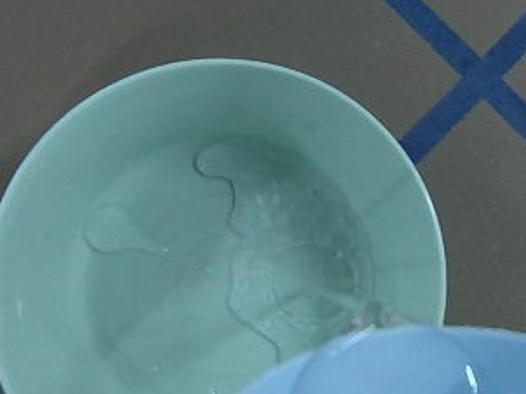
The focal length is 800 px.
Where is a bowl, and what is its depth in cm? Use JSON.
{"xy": [216, 217], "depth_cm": 24.8}
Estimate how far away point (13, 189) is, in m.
0.21
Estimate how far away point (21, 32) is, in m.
0.26
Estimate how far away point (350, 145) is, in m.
0.23
